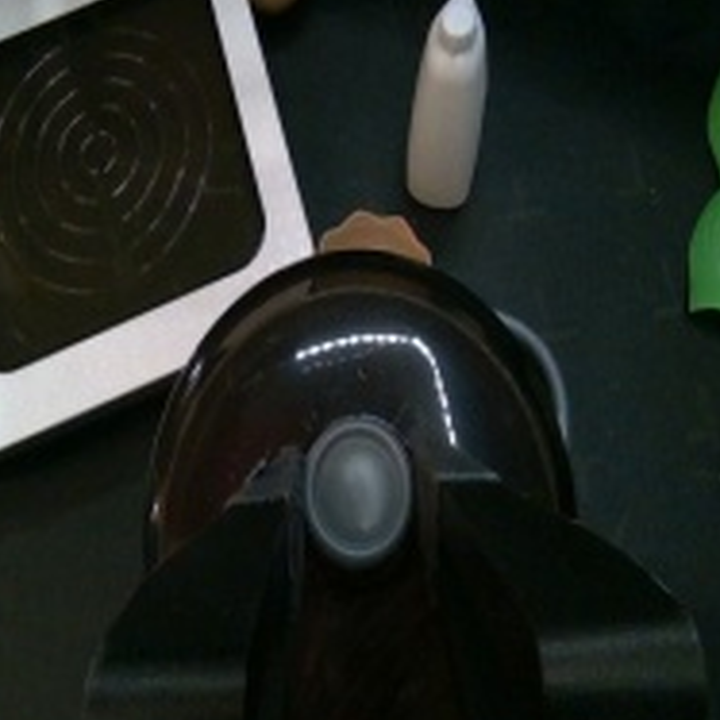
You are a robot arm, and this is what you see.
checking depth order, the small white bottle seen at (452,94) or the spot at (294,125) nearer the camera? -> The small white bottle seen at (452,94)
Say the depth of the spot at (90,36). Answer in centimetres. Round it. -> 25 centimetres
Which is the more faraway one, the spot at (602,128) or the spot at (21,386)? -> The spot at (602,128)
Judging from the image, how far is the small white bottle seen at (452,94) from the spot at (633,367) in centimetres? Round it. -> 10 centimetres
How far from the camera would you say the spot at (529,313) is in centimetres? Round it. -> 24 centimetres
